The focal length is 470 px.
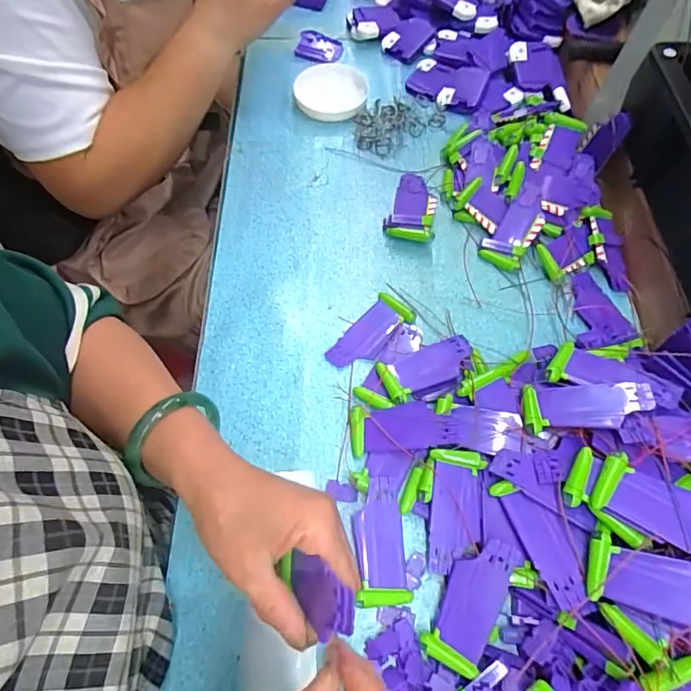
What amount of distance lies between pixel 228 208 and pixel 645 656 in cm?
51.5

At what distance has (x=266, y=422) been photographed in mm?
415

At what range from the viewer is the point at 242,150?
0.565 m

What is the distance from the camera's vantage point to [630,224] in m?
0.476

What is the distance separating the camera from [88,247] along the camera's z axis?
0.673 m

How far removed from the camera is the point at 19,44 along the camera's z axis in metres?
0.409

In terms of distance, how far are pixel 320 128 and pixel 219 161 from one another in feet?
0.707

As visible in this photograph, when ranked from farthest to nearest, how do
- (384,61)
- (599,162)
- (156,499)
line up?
1. (384,61)
2. (599,162)
3. (156,499)

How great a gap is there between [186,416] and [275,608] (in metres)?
0.136

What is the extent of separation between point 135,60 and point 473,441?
53.8cm

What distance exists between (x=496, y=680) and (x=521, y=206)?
1.336 feet

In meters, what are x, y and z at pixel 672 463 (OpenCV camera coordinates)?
(0.233, 0.084, 0.345)

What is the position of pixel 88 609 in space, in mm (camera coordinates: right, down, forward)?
(-132, 135, 240)

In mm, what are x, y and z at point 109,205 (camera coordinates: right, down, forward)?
(-270, -160, 531)

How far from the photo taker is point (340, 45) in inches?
25.84

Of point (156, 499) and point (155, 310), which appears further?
point (155, 310)

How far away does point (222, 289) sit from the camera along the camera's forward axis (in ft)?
1.542

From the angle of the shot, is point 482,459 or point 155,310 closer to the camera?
point 482,459

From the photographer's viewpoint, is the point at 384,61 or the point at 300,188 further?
the point at 384,61

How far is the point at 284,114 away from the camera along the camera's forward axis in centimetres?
59.8

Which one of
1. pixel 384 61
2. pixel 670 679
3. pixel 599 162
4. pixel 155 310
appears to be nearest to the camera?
pixel 670 679

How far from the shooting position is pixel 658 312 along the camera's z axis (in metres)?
0.455

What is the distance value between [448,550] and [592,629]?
101 millimetres
